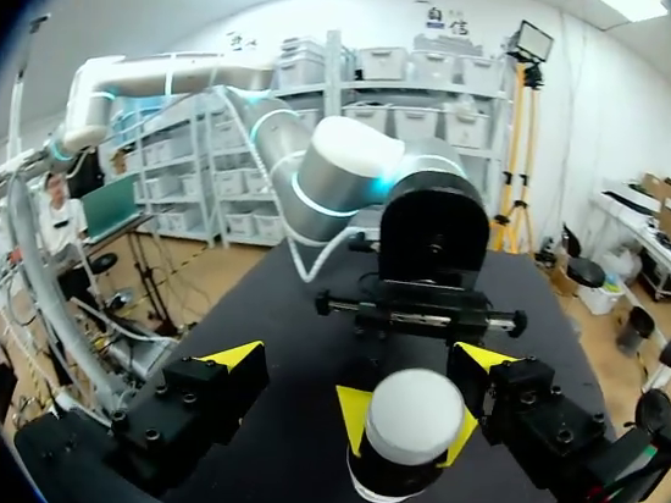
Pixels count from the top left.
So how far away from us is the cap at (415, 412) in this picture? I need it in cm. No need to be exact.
about 8 centimeters
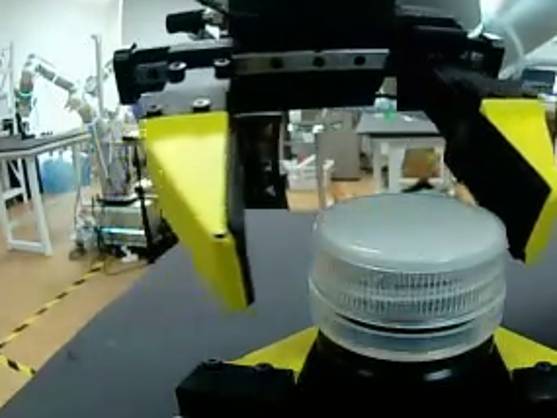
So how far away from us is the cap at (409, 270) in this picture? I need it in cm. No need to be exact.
about 7 centimeters
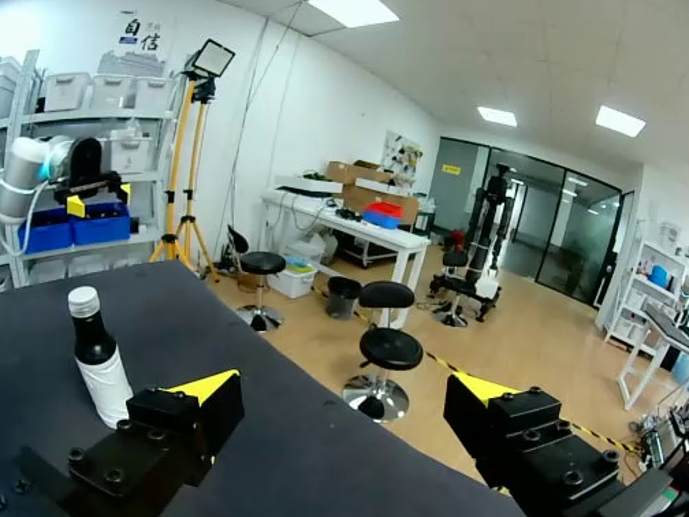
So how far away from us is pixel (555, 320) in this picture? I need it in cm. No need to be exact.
about 289 centimeters
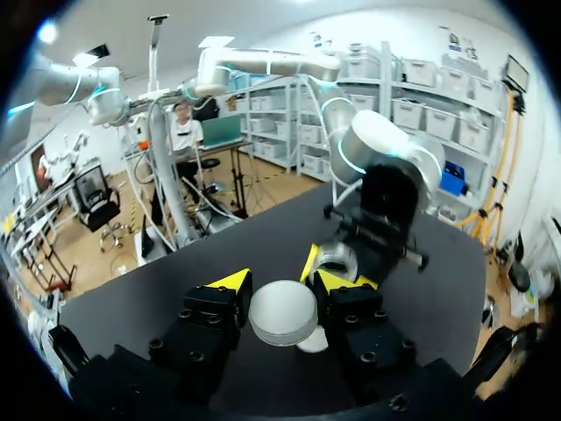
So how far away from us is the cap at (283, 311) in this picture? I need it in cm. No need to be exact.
about 9 centimeters
